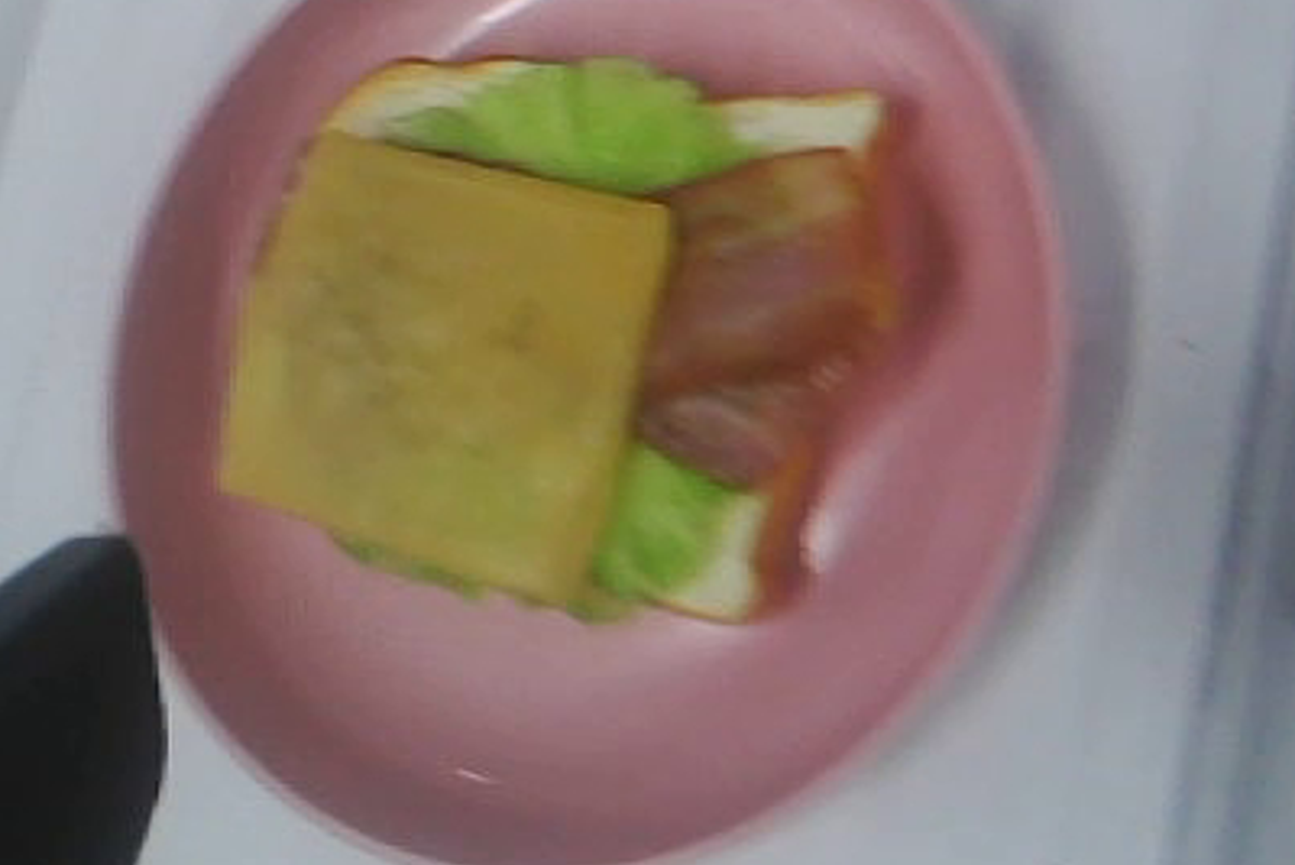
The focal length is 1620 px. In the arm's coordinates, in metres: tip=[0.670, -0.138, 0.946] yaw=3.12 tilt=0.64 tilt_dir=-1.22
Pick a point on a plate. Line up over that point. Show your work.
Plate: pixel (503, 740)
Where the gripper would land: (961, 599)
Offset right in the image ≈ -0.095 m
Offset up in the image ≈ -0.028 m
Image right, in the arm's axes = (cos(yaw), sin(yaw)) = (cos(3.12), sin(3.12)) = (-1.000, 0.022)
Image up, in the arm's axes = (-sin(yaw), cos(yaw)) = (-0.022, -1.000)
Move = offset right × image right + offset up × image up = -0.095 × (-1.000, 0.022) + (-0.028) × (-0.022, -1.000) = (0.096, 0.026) m
Goal = tip + move = (0.670, -0.138) + (0.096, 0.026) = (0.766, -0.112) m
Length of the move = √(0.096² + 0.026²) = 0.099 m
Lined up to begin with (within 0.02 m)? 0.099 ≥ 0.02, so no
